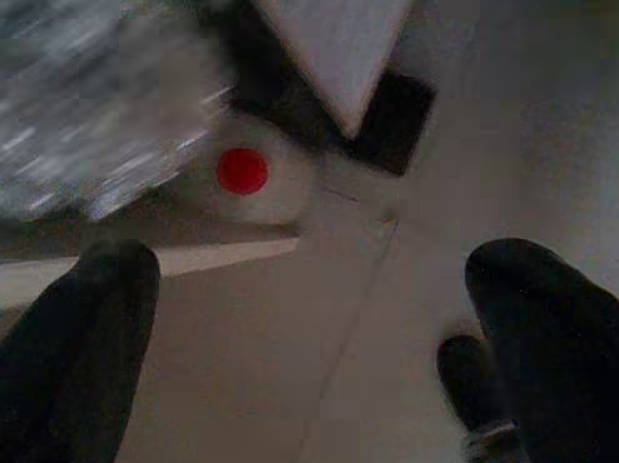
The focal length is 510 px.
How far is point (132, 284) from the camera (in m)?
0.085
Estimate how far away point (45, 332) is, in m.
0.069
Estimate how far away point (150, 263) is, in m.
0.097
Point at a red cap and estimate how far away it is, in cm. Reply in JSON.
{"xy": [246, 170], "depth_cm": 50.4}
